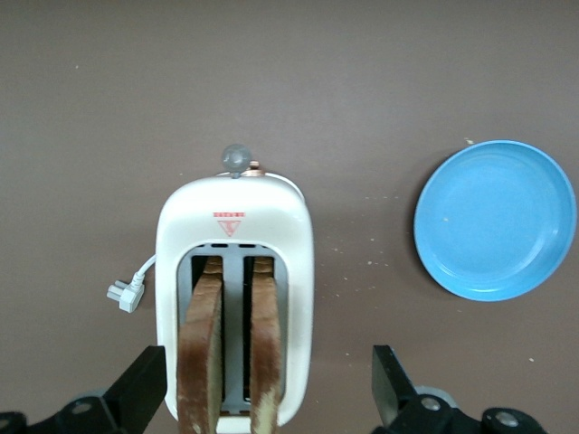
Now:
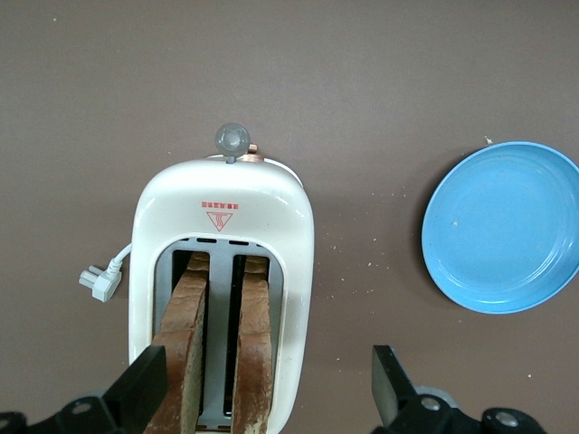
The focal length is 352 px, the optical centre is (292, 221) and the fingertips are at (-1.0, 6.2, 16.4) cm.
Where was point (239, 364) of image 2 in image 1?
[253, 343]
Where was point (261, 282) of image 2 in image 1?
[269, 279]
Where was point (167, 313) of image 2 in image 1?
[190, 307]
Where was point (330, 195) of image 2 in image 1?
[328, 202]
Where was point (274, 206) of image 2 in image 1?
[275, 212]
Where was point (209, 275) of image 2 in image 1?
[223, 276]
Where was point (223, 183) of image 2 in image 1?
[230, 195]
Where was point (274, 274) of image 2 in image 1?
[279, 271]
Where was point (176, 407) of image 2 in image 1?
[203, 381]
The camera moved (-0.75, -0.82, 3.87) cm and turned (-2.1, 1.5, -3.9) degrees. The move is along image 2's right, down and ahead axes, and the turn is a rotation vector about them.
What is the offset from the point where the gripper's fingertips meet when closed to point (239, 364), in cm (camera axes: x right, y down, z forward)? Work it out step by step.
Same point in image 1: (253, 343)
Lens distortion: small
Corrected for the turn = (253, 343) rotated by (2.1, -1.5, 3.9) degrees = (236, 326)
Shift in y = 326 - 364 = -38 px
Pixels from centre = 326 - 221 = 105 px
Depth = (focal length * move down - pixels from centre * move ahead) / shift = (352 * (-0.82) - 105 * 3.87) / (-38) = (-288.64 - 406.35) / (-38) = -694.99 / (-38) = 18.3 cm
Right of the camera = (x - centre x) * depth / focal length = (239 - 292) * 18.3 / 352 = -2.8 cm
Down from the camera = (y - centre y) * depth / focal length = (364 - 221) * 18.3 / 352 = 7.4 cm
From the fingertips = (right, down, depth) - fingertips = (-2.8, 7.4, 18.3) - (-1.0, 6.2, 16.4) = (-1.8, 1.2, 1.9) cm
Between the fingers? no
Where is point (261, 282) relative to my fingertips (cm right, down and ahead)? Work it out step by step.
Same point in image 1: (269, 279)
Lens distortion: small
Corrected for the turn = (269, 279) rotated by (2.1, -1.5, 3.9) degrees = (256, 264)
Shift in y = 264 - 282 = -18 px
Pixels from centre = 264 - 221 = 43 px
Depth = (focal length * move down - pixels from centre * move ahead) / shift = (352 * (-0.82) - 43 * 3.87) / (-18) = (-288.64 - 166.41) / (-18) = -455.05 / (-18) = 25.3 cm
Right of the camera = (x - centre x) * depth / focal length = (261 - 292) * 25.3 / 352 = -2.2 cm
Down from the camera = (y - centre y) * depth / focal length = (282 - 221) * 25.3 / 352 = 4.4 cm
From the fingertips = (right, down, depth) - fingertips = (-2.2, 4.4, 25.3) - (-1.0, 6.2, 16.4) = (-1.2, -1.8, 8.9) cm
Between the fingers? no
